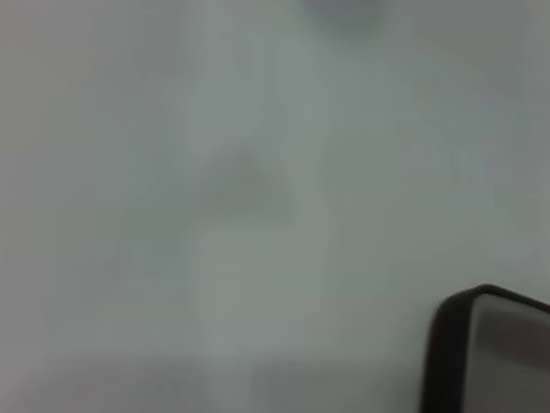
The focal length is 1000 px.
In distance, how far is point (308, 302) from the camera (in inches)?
8.29

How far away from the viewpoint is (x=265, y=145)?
214 millimetres

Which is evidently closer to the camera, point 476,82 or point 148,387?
point 148,387

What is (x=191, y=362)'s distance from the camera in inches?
7.63

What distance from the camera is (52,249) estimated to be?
0.185 meters

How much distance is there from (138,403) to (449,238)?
87 millimetres

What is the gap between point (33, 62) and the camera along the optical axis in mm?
191

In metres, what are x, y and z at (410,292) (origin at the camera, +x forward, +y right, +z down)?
(0.225, 0.031, 0.020)

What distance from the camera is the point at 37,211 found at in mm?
185

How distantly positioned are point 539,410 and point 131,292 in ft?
0.325

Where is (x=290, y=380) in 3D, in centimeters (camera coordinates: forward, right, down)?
(20.4, 0.3, 3.6)

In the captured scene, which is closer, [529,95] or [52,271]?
[52,271]

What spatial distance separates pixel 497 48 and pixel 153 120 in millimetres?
101

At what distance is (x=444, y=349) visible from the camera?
220 mm

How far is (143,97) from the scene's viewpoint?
0.201 m

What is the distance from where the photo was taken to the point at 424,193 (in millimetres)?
233

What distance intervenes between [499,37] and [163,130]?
10.1cm

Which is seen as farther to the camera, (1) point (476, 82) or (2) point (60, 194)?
(1) point (476, 82)

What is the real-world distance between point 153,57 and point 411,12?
0.072 meters

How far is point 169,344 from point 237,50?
65mm

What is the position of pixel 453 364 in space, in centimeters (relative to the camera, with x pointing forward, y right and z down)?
(21.7, 3.9, 3.4)
